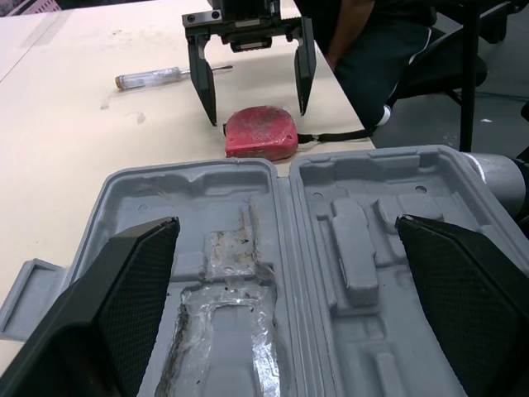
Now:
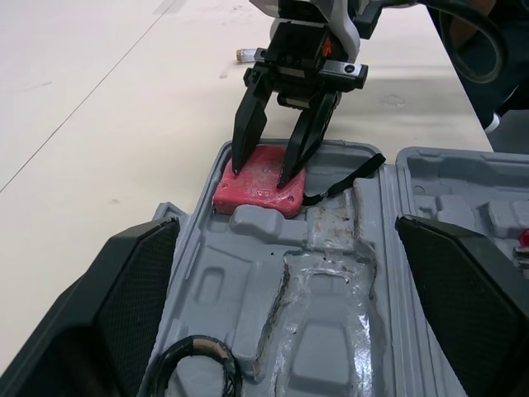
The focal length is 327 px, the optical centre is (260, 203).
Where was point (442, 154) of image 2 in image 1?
[332, 158]
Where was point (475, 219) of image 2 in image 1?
[367, 219]
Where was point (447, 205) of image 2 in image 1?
[340, 209]
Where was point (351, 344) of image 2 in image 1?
[259, 381]
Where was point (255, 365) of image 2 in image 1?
out of view
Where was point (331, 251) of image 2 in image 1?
[232, 278]
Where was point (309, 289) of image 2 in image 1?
[212, 327]
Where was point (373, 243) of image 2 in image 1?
[271, 264]
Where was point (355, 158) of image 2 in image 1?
[250, 174]
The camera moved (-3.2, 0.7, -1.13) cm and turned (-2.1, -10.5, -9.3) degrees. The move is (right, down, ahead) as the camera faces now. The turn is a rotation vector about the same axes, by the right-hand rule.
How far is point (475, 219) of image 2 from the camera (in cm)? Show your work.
Same point in image 1: (367, 219)
Lens distortion: small
Corrected for the turn = (367, 219) rotated by (2.1, 10.5, 9.3) degrees = (434, 231)
Parallax in x = 434 - 475 = -41 px
Pixels from centre = 434 - 260 = 174 px
Depth = (focal length * move right - pixels from centre * move ahead) / parallax = (327 * (-3.2) - 174 * (-1.13)) / (-41) = (-1046.4 - (-196.62)) / (-41) = -849.78 / (-41) = 20.7 cm
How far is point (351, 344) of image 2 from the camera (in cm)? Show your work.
Same point in image 1: (259, 381)
Lens distortion: small
Corrected for the turn = (259, 381) rotated by (2.1, 10.5, 9.3) degrees = (291, 370)
Parallax in x = 291 - 351 = -60 px
Pixels from centre = 291 - 260 = 31 px
Depth = (focal length * move right - pixels from centre * move ahead) / parallax = (327 * (-3.2) - 31 * (-1.13)) / (-60) = (-1046.4 - (-35.03)) / (-60) = -1011.37 / (-60) = 16.9 cm
